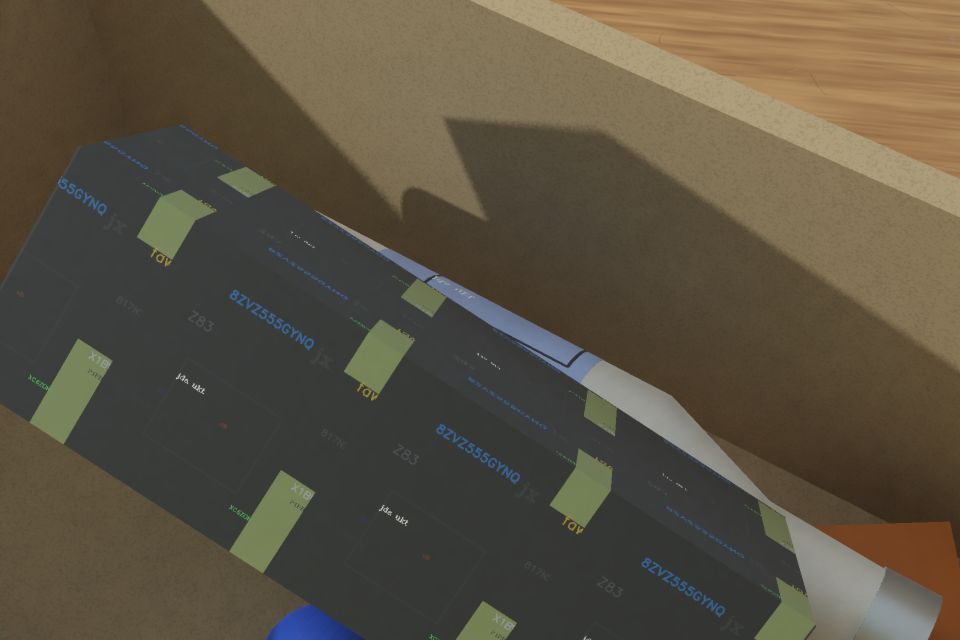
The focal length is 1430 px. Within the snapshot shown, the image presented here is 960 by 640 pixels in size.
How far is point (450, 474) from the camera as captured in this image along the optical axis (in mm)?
323

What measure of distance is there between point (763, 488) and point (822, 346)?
86 millimetres

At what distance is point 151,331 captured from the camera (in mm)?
324

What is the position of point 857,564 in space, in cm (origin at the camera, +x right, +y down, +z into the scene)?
(10.6, 6.9, 39.9)

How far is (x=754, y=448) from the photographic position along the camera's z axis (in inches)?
19.55

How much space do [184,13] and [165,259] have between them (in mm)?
174

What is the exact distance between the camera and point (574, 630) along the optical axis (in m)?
0.327

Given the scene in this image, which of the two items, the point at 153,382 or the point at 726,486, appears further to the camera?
the point at 726,486

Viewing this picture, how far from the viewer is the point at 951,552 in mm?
431

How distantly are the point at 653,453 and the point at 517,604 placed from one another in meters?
0.063

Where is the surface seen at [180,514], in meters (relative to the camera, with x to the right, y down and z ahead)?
(-0.070, 0.045, 0.332)

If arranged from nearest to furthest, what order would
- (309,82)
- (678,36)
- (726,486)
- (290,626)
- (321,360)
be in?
(321,360), (726,486), (290,626), (309,82), (678,36)

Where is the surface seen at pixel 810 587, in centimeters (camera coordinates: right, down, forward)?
(9.2, 7.4, 39.5)

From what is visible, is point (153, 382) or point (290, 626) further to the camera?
point (290, 626)

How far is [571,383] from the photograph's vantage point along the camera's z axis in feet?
1.256

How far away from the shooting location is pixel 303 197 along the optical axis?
1.729 ft

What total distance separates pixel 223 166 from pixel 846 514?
250 mm

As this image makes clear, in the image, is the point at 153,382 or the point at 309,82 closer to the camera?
the point at 153,382

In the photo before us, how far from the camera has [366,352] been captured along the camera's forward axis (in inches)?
12.56

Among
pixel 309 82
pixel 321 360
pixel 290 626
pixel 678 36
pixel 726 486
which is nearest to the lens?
pixel 321 360

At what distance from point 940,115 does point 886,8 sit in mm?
59

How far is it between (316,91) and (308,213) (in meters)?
0.095

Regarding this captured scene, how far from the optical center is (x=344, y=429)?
32.3cm
